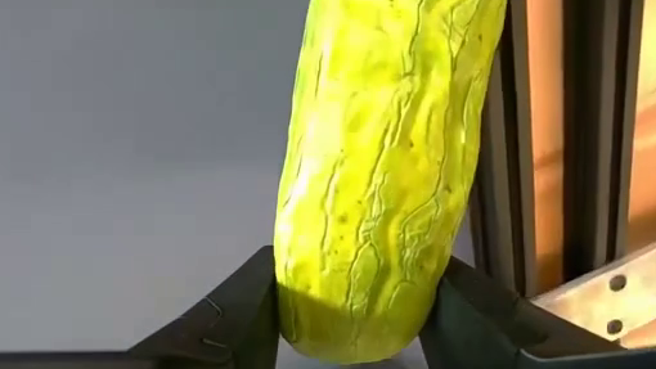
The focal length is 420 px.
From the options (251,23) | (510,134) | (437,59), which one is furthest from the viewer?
(510,134)

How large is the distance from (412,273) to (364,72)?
3.8cm

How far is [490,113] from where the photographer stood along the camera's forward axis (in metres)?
0.17

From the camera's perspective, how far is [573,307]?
0.708 ft

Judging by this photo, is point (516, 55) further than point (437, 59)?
Yes

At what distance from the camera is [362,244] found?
0.08 m

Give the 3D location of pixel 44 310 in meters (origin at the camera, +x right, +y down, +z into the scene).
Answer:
(-0.113, 0.050, 0.160)

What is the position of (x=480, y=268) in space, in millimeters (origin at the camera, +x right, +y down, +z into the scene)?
(74, 41, 203)

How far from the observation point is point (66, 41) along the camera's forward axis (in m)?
0.14

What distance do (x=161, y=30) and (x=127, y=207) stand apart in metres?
0.07

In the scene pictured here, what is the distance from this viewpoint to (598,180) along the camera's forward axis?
0.652 feet

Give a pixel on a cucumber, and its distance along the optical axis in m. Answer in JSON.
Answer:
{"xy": [390, 148], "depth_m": 0.073}

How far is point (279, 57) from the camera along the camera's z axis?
0.16 meters

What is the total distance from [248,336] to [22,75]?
5.05 inches

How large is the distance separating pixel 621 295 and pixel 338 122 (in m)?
0.23

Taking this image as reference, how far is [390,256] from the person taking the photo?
0.08 meters

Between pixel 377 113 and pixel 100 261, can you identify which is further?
pixel 100 261

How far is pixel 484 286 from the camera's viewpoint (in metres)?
0.08
